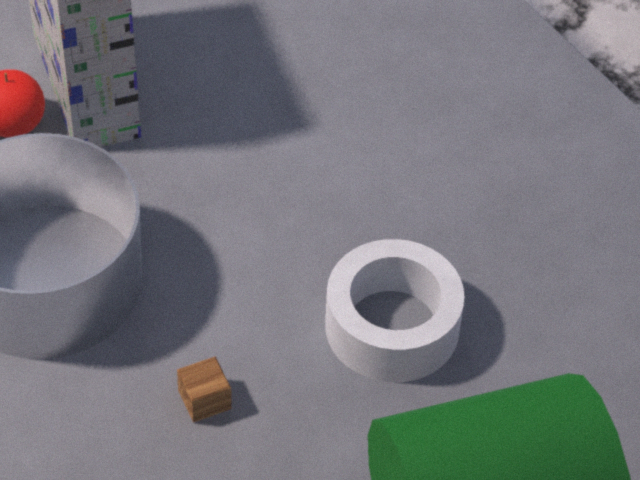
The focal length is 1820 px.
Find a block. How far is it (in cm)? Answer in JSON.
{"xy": [204, 389], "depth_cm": 146.7}
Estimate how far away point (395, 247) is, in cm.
154.5
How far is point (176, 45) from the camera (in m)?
1.75
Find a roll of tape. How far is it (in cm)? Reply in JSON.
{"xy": [399, 275], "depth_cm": 155.8}
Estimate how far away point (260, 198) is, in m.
1.64
